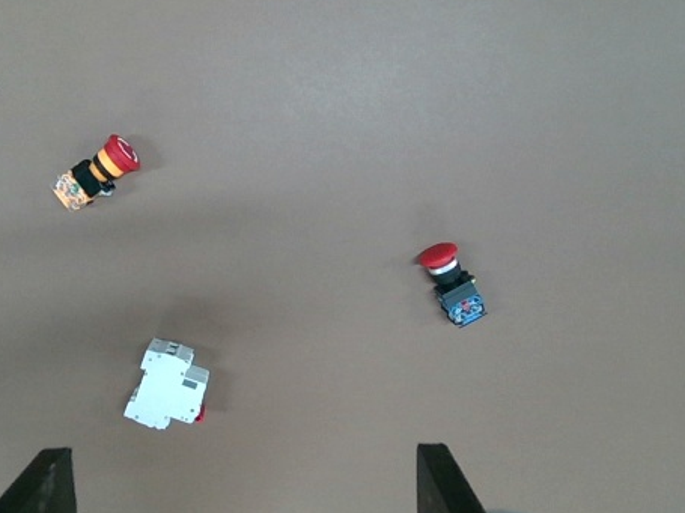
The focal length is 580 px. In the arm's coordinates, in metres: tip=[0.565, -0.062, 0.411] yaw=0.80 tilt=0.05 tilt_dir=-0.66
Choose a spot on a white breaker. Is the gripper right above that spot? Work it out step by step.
White breaker: pixel (170, 391)
Where the gripper would land: (265, 237)
Offset right in the picture: about -0.095 m
Offset up in the picture: about -0.145 m
Picture right, in the arm's axes = (cos(yaw), sin(yaw)) = (cos(0.80), sin(0.80)) = (0.697, 0.717)
Picture up, in the arm's axes = (-sin(yaw), cos(yaw)) = (-0.717, 0.697)
Move = offset right * picture right + offset up * picture up = -0.095 * (0.697, 0.717) + (-0.145) * (-0.717, 0.697) = (0.038, -0.169) m
Goal = tip + move = (0.565, -0.062) + (0.038, -0.169) = (0.603, -0.231) m
Length of the move = sqrt(0.038^2 + (-0.169)^2) = 0.173 m
Lined up (within 0.02 m)? 0.173 >= 0.02, so no
